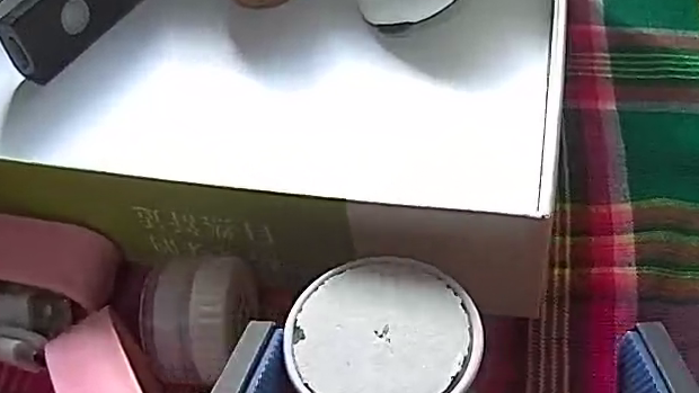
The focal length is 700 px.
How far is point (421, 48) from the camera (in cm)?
21.1
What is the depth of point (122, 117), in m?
0.197
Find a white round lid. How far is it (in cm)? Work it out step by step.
Pixel: (382, 339)
Opposite edges: (289, 366), (478, 315)
Size in the image = √((478 - 289)² + (366 - 315)²) = 196 px
Actual size ≈ 3.3 cm
Depth = focal length × actual size / size in the image = 700 × 3.3 / 196 = 11.8 cm
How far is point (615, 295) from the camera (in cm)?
15.1
